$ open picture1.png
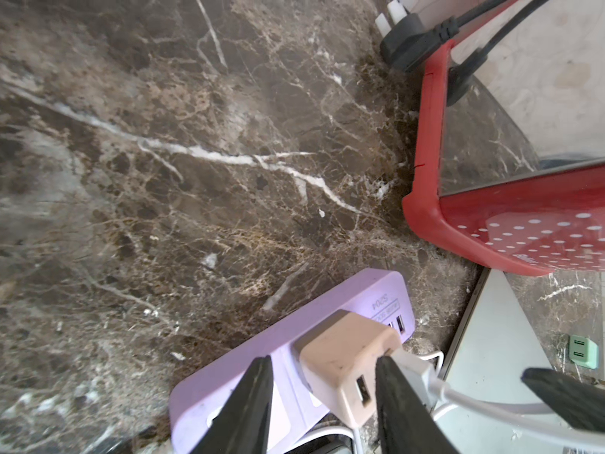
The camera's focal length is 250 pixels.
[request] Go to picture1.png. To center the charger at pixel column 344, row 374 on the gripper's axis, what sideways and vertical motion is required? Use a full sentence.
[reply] The horizontal and vertical correction to target the charger at pixel column 344, row 374 is 9 millimeters right and 11 millimeters down.
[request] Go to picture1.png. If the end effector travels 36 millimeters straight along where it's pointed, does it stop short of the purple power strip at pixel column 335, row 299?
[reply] yes
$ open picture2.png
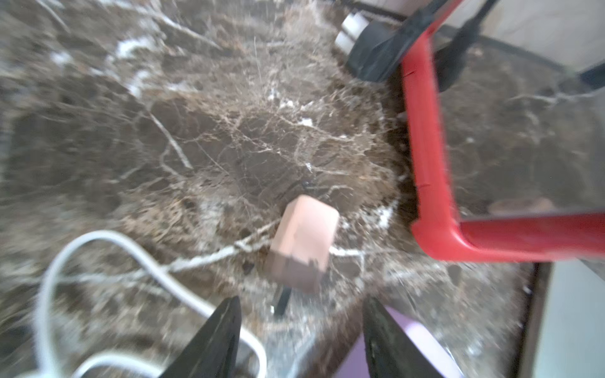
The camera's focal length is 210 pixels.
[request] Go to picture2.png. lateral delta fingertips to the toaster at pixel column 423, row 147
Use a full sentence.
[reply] The side-to-side move that centers the gripper on the toaster at pixel column 423, row 147 is 90 millimeters right.
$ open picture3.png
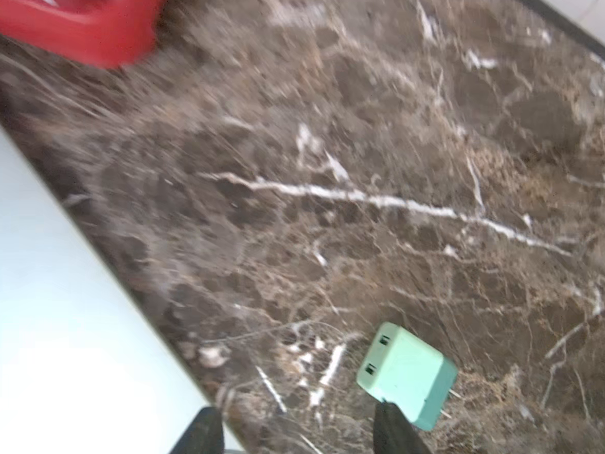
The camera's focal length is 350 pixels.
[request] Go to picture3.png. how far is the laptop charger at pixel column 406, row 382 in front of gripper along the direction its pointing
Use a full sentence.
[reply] The forward distance from the fingertips along the gripper's axis to the laptop charger at pixel column 406, row 382 is 78 millimeters.
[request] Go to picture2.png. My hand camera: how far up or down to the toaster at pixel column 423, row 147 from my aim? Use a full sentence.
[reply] Looking through the wrist camera, the vertical separation between the gripper's forward line and the toaster at pixel column 423, row 147 is 44 millimeters up.
